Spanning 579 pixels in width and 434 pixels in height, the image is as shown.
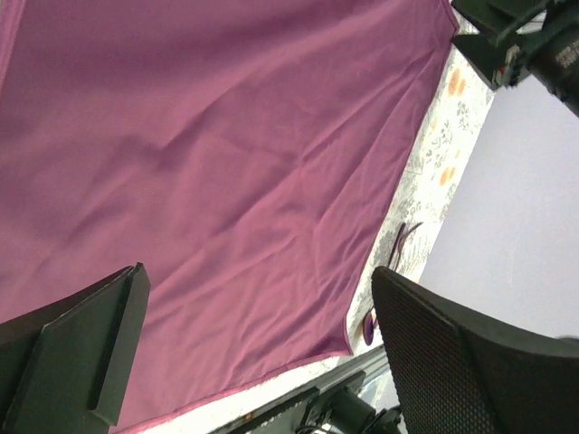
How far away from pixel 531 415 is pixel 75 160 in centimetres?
20.9

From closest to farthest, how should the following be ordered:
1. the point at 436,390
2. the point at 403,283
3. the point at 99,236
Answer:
the point at 436,390
the point at 403,283
the point at 99,236

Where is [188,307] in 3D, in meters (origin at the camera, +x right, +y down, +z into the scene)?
(-0.080, 0.072, 0.303)

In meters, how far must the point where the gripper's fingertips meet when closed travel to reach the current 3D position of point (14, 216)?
0.13

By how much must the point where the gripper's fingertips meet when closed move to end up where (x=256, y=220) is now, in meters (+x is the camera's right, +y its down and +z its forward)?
(-0.016, -0.018, 0.184)

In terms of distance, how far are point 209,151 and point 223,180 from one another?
0.093 feet

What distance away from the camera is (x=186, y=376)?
333 millimetres

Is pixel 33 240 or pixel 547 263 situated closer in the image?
pixel 33 240

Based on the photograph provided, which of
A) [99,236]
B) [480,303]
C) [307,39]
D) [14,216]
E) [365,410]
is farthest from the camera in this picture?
[480,303]

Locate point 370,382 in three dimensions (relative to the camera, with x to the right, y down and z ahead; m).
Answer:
(0.168, 0.346, 0.821)

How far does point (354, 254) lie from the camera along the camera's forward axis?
517 millimetres

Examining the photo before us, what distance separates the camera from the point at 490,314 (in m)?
0.82

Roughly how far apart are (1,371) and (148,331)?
230mm

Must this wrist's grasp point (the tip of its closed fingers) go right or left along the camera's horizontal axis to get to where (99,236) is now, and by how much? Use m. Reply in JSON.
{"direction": "left", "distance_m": 0.099}

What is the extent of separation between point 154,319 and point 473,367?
24.5cm

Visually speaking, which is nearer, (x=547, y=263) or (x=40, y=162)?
(x=40, y=162)

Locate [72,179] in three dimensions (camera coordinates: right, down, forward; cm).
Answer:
(-11.4, -2.0, 19.7)

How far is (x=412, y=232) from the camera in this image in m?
0.68

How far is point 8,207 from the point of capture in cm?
17.7

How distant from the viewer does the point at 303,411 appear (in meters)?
0.58

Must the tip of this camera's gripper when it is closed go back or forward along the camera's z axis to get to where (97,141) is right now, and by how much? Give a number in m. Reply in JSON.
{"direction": "forward", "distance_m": 0.052}

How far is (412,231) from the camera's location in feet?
2.21

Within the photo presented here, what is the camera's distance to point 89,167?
7.96 inches

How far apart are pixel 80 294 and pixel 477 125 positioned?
0.79 m

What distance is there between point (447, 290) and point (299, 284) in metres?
0.55

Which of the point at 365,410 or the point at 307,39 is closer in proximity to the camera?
the point at 307,39

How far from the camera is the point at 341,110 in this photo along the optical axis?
37.4 cm
